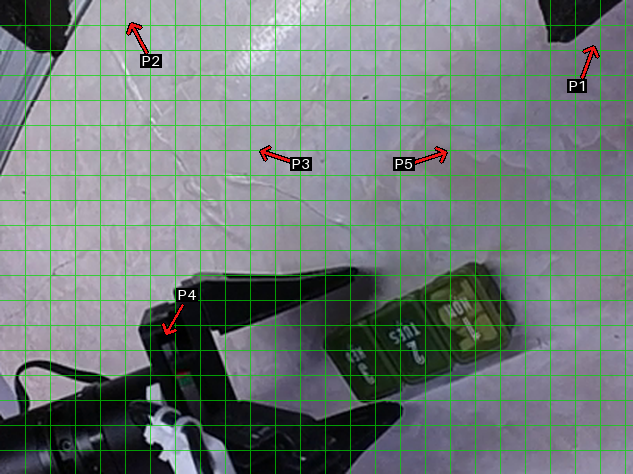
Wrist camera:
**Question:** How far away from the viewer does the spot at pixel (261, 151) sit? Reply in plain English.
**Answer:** About 28 centimeters.

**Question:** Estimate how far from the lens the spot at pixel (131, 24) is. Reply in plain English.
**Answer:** Roughly 29 centimeters.

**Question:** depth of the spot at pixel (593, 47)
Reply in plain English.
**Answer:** 19 centimeters, roughly.

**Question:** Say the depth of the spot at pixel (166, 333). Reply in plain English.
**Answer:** The spot at pixel (166, 333) sits about 22 centimeters away.

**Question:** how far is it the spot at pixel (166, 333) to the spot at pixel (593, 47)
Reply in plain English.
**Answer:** Estimated: 21 centimeters.

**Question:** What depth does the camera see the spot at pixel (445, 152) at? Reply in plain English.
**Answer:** It's 24 centimeters away.

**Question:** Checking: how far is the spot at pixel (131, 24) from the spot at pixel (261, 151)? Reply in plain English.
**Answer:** Best guess: 11 centimeters.

